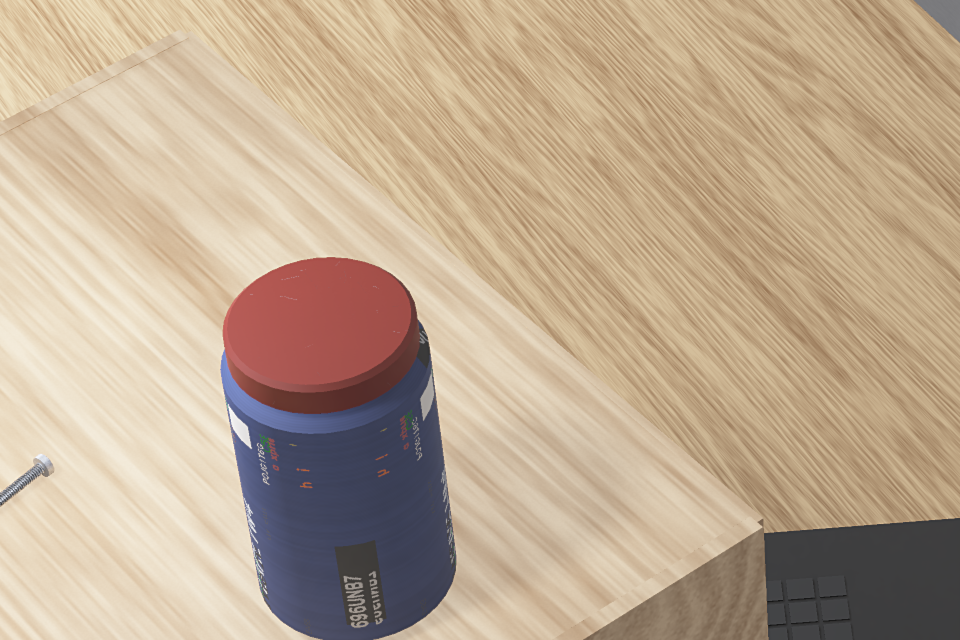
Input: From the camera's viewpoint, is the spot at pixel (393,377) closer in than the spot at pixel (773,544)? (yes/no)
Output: yes
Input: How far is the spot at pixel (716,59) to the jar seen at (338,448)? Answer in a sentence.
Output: From the spot at pixel (716,59) to the jar seen at (338,448) it is 4.2 feet.
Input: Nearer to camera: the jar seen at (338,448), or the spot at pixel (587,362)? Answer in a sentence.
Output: For the jar seen at (338,448) versus the spot at pixel (587,362), closer to the camera is the jar seen at (338,448).
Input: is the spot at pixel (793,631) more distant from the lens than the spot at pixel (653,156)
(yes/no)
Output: no
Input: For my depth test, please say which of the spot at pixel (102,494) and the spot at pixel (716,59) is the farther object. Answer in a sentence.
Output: Of the spot at pixel (102,494) and the spot at pixel (716,59), the more distant from the viewpoint is the spot at pixel (716,59).
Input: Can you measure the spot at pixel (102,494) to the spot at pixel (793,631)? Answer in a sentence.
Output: The Euclidean distance from the spot at pixel (102,494) to the spot at pixel (793,631) measures 2.5 feet.
